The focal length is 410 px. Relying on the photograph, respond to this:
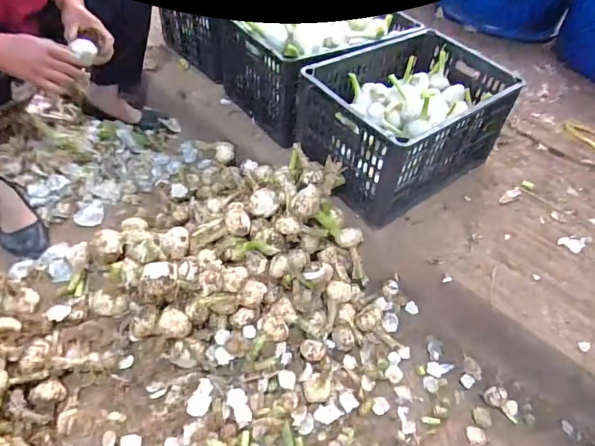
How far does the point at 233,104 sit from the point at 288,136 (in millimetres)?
220

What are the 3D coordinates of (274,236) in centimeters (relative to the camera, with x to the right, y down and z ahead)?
(-4.3, 2.6, 79.3)

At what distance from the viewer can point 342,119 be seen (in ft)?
2.64

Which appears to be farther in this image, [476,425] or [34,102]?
[34,102]

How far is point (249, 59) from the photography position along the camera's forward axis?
98.2 cm

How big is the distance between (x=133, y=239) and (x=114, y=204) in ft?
0.73

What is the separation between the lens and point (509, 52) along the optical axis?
1.37 m

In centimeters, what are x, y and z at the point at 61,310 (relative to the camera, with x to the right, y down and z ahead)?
(-45.6, 17.0, 85.0)

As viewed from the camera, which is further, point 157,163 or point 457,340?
point 157,163

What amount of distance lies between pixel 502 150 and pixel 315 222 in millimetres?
577

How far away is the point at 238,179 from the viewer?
0.97 metres

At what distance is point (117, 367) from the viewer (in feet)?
2.57

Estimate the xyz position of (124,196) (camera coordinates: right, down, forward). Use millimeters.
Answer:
(-418, -65, 1049)

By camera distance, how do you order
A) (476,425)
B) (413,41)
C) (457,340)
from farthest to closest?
(413,41) → (457,340) → (476,425)

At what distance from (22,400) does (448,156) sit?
912mm

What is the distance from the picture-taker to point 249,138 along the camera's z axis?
42.31 inches

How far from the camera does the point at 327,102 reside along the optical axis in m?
0.82

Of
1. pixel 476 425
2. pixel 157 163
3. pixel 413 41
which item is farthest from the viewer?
pixel 157 163

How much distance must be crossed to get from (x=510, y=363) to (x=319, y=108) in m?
0.64

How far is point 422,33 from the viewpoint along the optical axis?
97.7 centimetres

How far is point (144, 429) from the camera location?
71.4 cm

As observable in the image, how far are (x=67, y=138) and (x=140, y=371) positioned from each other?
62.1 centimetres
